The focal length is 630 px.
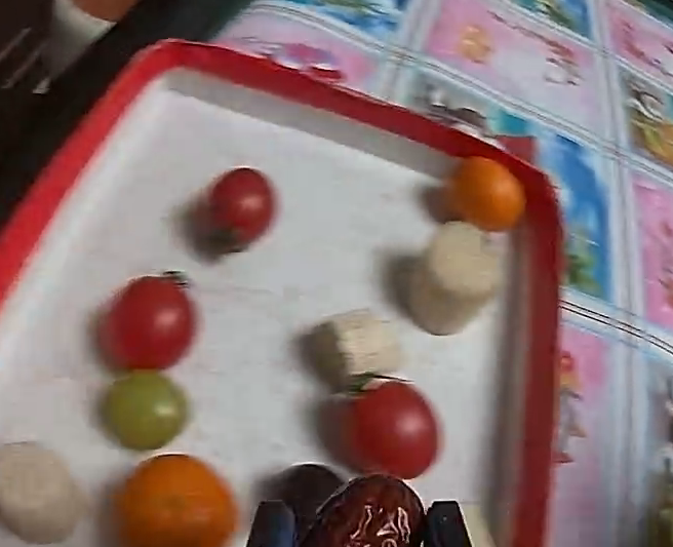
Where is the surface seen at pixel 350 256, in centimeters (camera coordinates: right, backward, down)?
(0.6, -26.1, -0.7)

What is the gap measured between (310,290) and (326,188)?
5.7 centimetres

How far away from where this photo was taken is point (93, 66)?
31.4 centimetres

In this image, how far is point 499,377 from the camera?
245mm

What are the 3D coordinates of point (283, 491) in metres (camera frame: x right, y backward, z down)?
(-0.016, -0.182, 0.065)

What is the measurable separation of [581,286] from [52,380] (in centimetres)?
23.6

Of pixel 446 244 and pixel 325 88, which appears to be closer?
pixel 446 244

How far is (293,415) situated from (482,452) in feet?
0.236

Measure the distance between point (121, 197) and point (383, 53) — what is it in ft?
0.615

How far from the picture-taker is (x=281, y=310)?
0.780 feet

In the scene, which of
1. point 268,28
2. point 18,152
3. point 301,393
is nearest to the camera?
point 301,393

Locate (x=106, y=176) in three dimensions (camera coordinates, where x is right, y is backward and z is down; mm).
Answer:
(-97, -255, -43)

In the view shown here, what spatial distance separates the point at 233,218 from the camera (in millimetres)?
230

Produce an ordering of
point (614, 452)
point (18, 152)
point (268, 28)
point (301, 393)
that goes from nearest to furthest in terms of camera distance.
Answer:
point (301, 393), point (614, 452), point (18, 152), point (268, 28)

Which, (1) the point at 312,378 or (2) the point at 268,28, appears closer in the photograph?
(1) the point at 312,378

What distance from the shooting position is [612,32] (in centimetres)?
49.3

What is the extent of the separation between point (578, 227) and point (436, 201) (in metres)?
0.083

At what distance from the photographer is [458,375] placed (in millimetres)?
241

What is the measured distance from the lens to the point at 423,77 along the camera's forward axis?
1.175 ft

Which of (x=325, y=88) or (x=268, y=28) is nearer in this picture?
(x=325, y=88)

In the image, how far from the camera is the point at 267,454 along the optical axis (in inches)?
8.01

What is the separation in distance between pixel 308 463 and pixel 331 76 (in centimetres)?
22.3

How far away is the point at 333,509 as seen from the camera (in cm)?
11.7
